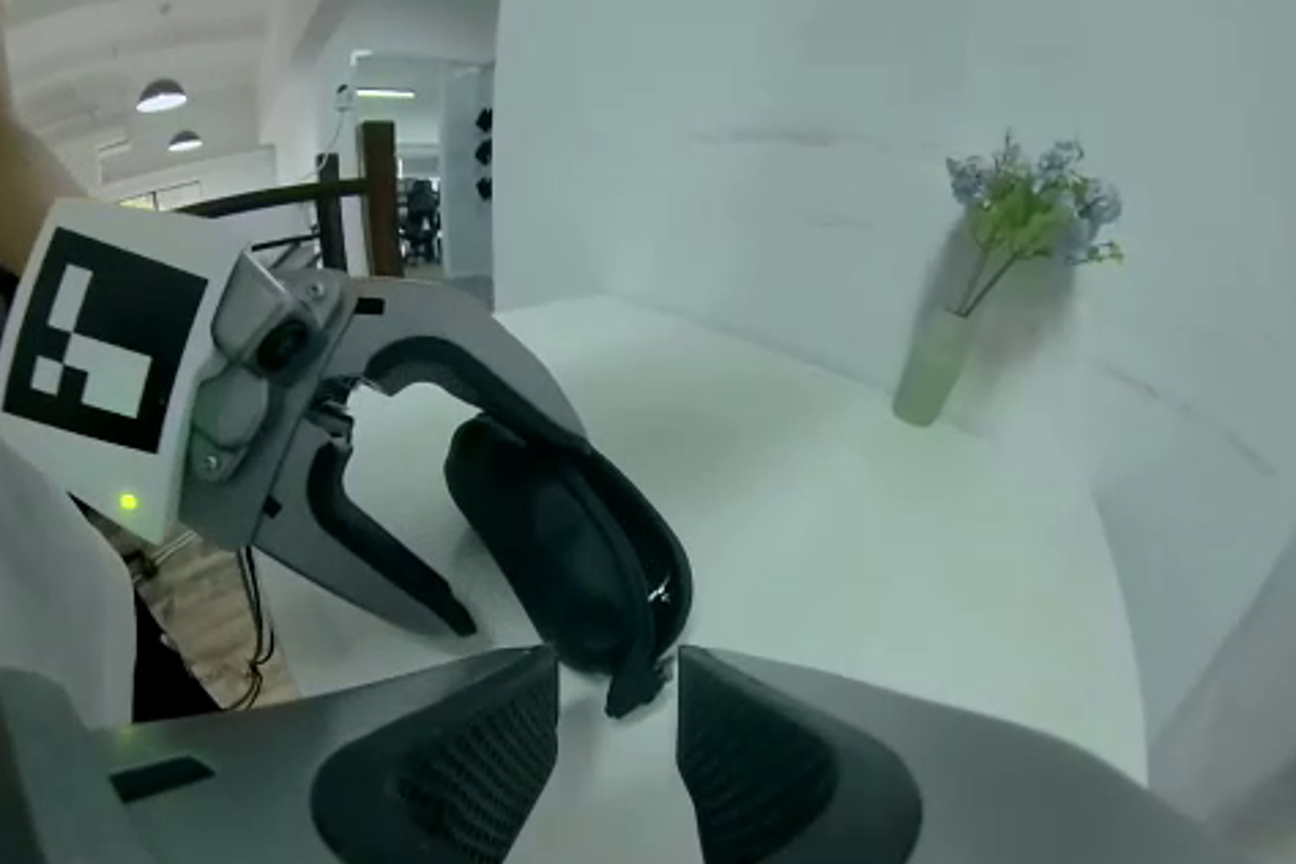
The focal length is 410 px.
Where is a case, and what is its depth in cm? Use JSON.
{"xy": [559, 540], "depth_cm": 15.8}
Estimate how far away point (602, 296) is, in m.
0.72
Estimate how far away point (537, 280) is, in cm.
86.8
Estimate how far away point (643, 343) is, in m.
0.53
